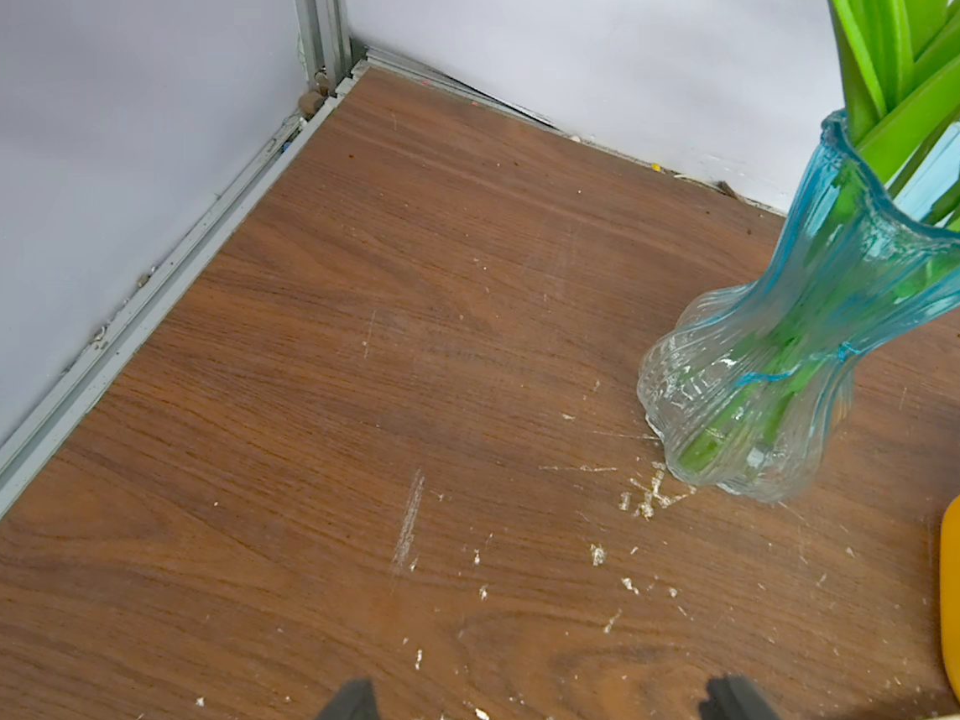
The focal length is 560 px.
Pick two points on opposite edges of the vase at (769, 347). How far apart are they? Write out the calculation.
Real size ~ 18.3 cm
Endpoints: (665, 449), (959, 163)
Apparent size = sqrt((959 - 665)**2 + (449 - 163)**2) = 410 px
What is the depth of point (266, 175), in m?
0.404
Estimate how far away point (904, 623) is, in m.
0.320
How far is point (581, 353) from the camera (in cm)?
37.3
